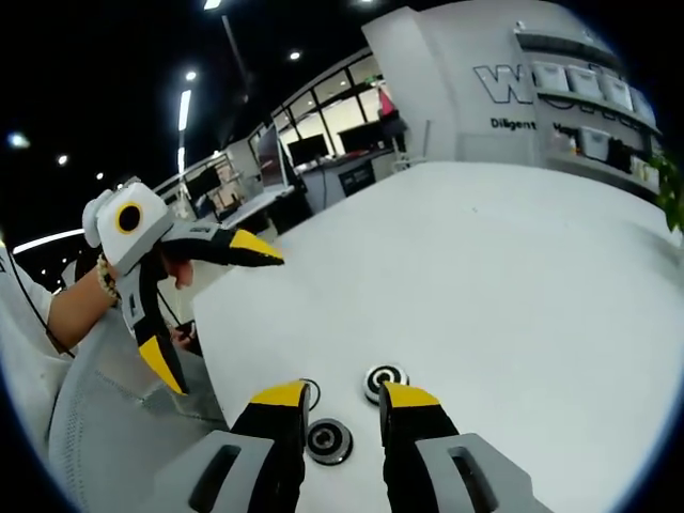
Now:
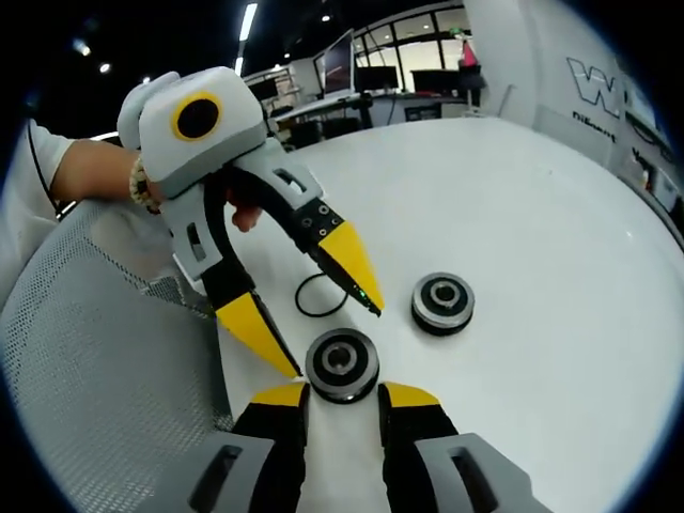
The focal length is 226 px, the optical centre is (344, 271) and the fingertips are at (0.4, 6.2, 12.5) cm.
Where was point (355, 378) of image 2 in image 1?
[337, 447]
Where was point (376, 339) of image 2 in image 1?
[346, 418]
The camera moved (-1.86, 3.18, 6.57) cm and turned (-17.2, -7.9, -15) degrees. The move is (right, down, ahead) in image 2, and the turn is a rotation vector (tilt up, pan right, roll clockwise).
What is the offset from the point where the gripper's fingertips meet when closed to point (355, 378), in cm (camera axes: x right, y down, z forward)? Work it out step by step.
Same point in image 1: (337, 447)
Lens distortion: too large to triangulate
Depth ≈ 10.9 cm
Right of the camera ≈ 0.6 cm
Down from the camera ≈ 5.6 cm
From the fingertips = (right, down, depth) − fingertips = (0.6, 5.6, 10.9) − (0.4, 6.2, 12.5) = (0.2, -0.6, -1.6) cm
Is that point where the fingertips would close? yes
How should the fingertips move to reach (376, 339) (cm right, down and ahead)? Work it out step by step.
Same point in image 1: (346, 418)
Lens distortion: too large to triangulate
Depth ≈ 14.3 cm
Right of the camera = (x − centre x) × depth ÷ focal length = (376 − 344) × 14.3 ÷ 226 = 2.0 cm
Down from the camera = (y − centre y) × depth ÷ focal length = (339 − 271) × 14.3 ÷ 226 = 4.3 cm
From the fingertips = (right, down, depth) − fingertips = (2.0, 4.3, 14.3) − (0.4, 6.2, 12.5) = (1.6, -1.9, 1.8) cm
Is that point where the fingertips would close? no
